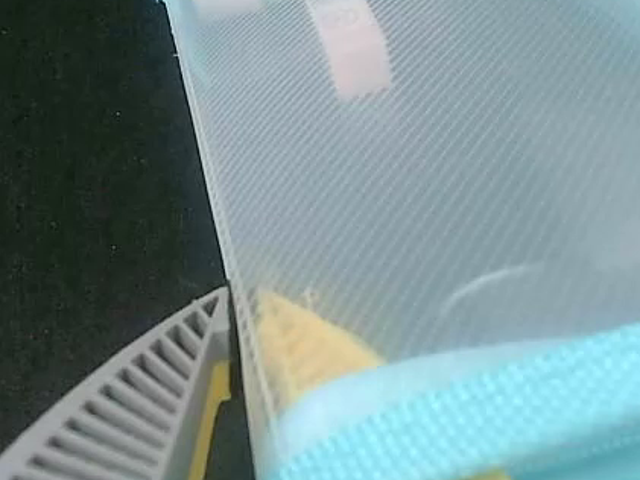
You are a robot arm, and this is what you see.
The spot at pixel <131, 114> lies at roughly 23.1 cm from the camera.
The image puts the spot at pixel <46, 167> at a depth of 23.2 cm.
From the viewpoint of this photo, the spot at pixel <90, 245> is 23.3 cm away.
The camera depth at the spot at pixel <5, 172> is 23.3 cm.
